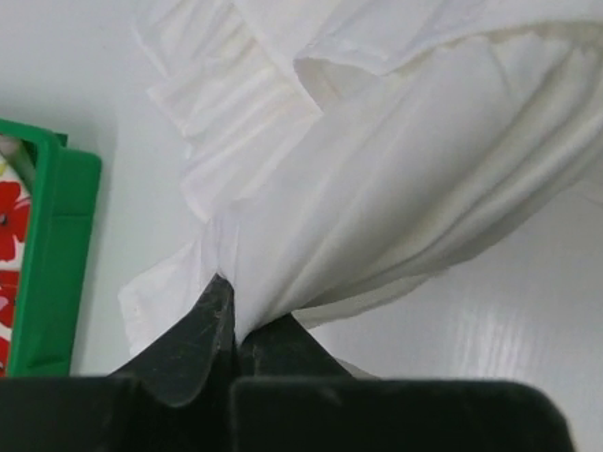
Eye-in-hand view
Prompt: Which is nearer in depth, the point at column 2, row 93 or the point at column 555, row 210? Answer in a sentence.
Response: The nearer to the camera, of the point at column 2, row 93 and the point at column 555, row 210, is the point at column 555, row 210.

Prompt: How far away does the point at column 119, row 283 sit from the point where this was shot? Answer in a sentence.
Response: The range from the camera to the point at column 119, row 283 is 41.4 cm.

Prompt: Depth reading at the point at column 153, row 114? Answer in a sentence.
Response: The range from the camera to the point at column 153, row 114 is 39.7 cm.

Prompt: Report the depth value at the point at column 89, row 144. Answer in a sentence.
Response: The camera depth at the point at column 89, row 144 is 43.4 cm.

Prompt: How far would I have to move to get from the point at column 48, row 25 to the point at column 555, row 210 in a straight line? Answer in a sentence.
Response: A straight line from the point at column 48, row 25 to the point at column 555, row 210 would be 43.7 cm long.

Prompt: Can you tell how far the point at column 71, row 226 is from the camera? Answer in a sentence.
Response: The camera is separated from the point at column 71, row 226 by 40.8 cm.

